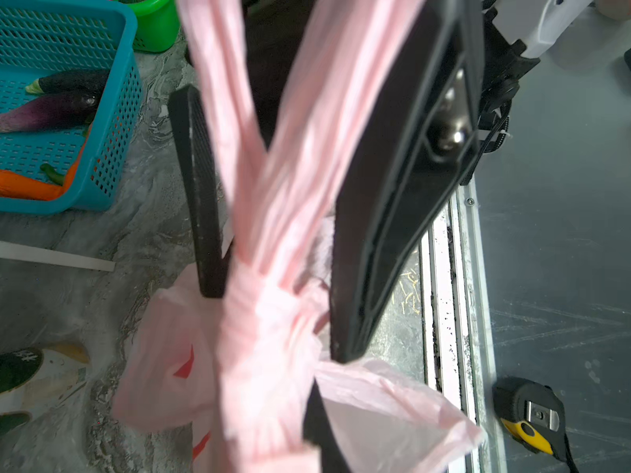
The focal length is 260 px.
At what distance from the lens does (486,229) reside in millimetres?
410

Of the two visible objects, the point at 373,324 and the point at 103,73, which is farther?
the point at 103,73

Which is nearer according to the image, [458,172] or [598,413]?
[458,172]

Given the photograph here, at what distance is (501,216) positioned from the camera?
1.368ft

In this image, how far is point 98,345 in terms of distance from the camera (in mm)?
307

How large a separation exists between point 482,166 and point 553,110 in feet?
0.585

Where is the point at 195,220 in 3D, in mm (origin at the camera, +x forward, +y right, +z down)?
(96, -46, -6)

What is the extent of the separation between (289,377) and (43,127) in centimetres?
49.0

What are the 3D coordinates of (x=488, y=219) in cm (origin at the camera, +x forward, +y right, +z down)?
(41.4, 25.4, -2.6)

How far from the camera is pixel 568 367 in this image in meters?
0.378

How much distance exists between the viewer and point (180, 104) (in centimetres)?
9.0

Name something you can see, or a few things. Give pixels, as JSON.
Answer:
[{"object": "crossed handles", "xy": [263, 172]}]

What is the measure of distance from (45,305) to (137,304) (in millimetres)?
112

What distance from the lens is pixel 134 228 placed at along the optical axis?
1.122ft

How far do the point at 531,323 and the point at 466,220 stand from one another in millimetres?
150

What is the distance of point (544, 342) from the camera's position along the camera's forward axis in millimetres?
381

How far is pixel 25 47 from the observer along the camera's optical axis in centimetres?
33.3
